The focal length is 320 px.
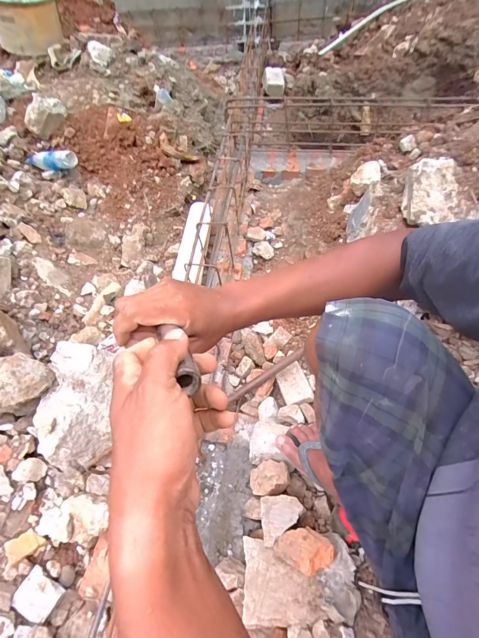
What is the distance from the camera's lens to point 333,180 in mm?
1030

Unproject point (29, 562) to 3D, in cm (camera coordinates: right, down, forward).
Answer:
(-40.2, 46.7, 61.2)

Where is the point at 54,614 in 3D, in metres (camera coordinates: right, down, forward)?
(-0.336, 0.536, 0.579)

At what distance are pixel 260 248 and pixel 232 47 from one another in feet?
5.80

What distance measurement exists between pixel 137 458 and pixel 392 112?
5.175ft

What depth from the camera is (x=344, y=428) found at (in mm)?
329

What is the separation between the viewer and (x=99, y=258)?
1.00 metres

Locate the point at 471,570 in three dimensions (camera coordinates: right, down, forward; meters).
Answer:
(0.186, 0.202, 0.256)

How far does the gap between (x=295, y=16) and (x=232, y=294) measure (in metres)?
2.46

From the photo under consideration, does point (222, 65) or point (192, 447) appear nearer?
point (192, 447)

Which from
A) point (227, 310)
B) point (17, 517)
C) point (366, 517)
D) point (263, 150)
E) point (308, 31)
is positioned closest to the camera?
point (227, 310)

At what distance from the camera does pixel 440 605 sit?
28.8cm

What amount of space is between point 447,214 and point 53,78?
61.00 inches

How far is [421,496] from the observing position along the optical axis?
13.11 inches

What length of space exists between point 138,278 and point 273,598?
83.2 cm

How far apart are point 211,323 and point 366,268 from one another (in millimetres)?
188

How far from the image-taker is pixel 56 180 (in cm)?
109.3

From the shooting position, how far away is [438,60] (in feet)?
4.05

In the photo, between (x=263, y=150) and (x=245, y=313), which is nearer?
(x=245, y=313)

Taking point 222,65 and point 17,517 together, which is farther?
point 222,65

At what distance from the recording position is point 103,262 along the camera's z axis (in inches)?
39.48

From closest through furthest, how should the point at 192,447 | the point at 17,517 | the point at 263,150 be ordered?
the point at 192,447 → the point at 17,517 → the point at 263,150

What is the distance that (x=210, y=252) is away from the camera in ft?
3.57
